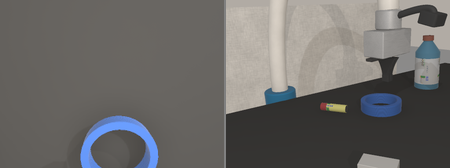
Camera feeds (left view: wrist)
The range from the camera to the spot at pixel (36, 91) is 0.191 meters.
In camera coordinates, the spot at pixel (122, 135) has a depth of 0.199 meters.
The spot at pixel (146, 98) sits 0.195 meters from the camera.
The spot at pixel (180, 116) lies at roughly 0.198 meters from the camera.
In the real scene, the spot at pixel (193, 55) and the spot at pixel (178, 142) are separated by 0.113 meters, point to point.
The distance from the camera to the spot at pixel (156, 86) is 0.194 meters.
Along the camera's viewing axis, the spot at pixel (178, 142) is 0.201 meters out.
